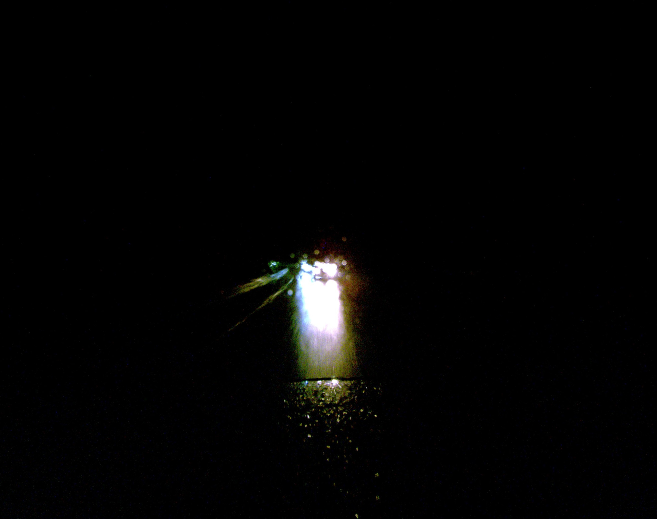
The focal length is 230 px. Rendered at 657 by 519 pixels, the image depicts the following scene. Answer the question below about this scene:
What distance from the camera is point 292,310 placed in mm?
7918

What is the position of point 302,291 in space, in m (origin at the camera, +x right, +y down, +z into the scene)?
(-1.47, 1.57, 12.32)

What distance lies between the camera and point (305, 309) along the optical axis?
7.90 metres

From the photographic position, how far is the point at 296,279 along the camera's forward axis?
67.5 ft

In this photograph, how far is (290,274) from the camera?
84.8 ft

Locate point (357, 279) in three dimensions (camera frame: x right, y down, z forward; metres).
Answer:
(2.20, 1.34, 18.14)

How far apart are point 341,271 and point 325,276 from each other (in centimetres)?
1076

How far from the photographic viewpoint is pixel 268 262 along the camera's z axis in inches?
1073

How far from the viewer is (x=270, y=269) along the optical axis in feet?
88.1

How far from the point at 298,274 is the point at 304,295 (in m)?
16.1

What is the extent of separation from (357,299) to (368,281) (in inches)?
273

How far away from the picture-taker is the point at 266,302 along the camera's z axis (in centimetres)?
929

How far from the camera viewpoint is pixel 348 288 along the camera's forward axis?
13221 millimetres

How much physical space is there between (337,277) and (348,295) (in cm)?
1032

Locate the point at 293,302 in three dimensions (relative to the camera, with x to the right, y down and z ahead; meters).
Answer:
(-1.48, 1.61, 9.26)

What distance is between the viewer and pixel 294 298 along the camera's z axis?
10.3 m
